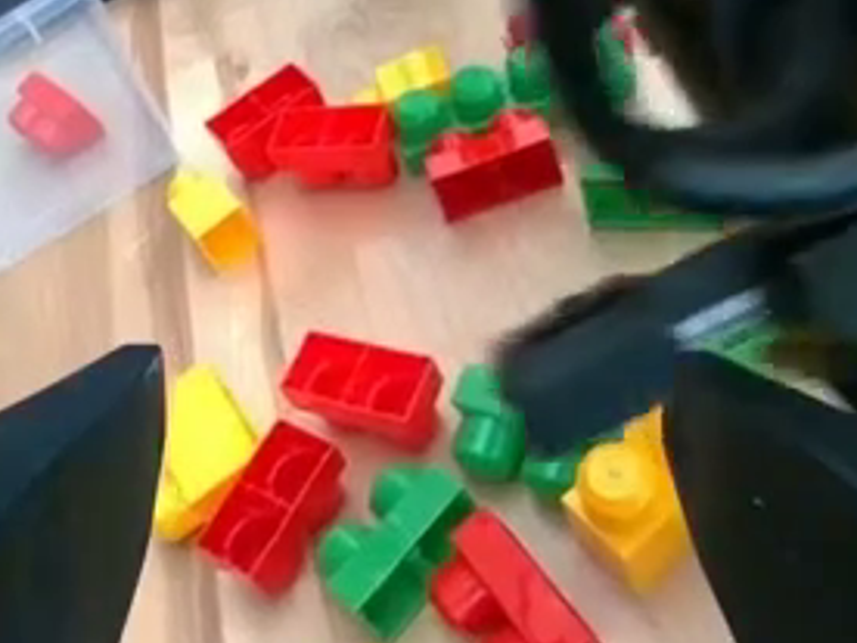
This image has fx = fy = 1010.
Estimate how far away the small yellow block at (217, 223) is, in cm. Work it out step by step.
Actual size ≈ 6.1 cm
Opposite edges: (180, 173), (245, 260)
Size in pixels = √((245 − 180)² + (260 − 173)²) = 109 px
Distance from the camera = focal length × actual size ÷ size in pixels = 1010 × 6.1 ÷ 109 = 56.5 cm
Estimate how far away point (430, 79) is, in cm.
54.3
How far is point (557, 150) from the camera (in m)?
0.52
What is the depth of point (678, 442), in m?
0.10
